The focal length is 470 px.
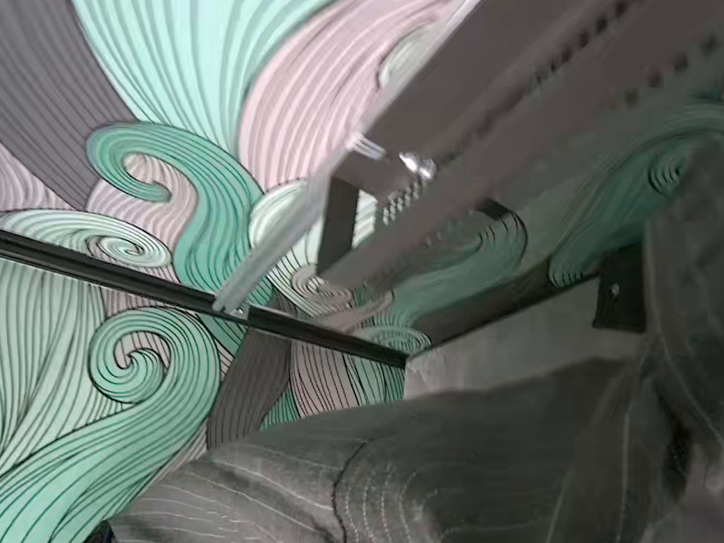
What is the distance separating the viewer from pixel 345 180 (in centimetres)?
51.9

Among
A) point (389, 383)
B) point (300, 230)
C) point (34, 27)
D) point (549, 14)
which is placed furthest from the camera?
point (389, 383)

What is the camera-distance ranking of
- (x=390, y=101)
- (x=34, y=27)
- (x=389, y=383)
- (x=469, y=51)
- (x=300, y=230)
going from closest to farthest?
(x=469, y=51) → (x=390, y=101) → (x=34, y=27) → (x=300, y=230) → (x=389, y=383)

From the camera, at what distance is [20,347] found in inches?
30.81

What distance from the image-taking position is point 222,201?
676mm

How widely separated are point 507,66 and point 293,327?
704 mm

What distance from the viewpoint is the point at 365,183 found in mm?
515

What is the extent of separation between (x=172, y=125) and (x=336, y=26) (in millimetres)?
234

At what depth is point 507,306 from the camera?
0.781 metres

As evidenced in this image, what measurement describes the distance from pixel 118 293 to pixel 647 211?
32.21 inches

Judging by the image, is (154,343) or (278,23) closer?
(278,23)

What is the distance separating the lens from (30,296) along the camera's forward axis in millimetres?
812

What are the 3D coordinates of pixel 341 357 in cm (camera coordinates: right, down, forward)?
(-3.4, 17.7, 102.5)

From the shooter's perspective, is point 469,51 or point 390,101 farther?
point 390,101

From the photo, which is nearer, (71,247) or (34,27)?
(34,27)

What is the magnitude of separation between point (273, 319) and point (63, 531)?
42.4cm

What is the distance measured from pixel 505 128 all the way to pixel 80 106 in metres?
0.479

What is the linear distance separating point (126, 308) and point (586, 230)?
29.04 inches

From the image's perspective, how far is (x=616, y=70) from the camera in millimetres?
222

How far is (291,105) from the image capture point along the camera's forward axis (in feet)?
1.676

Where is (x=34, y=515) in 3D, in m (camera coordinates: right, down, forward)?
(-0.436, 0.317, 0.717)

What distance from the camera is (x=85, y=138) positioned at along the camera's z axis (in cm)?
61.6

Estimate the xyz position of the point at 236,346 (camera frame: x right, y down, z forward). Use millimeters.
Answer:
(-222, 135, 928)
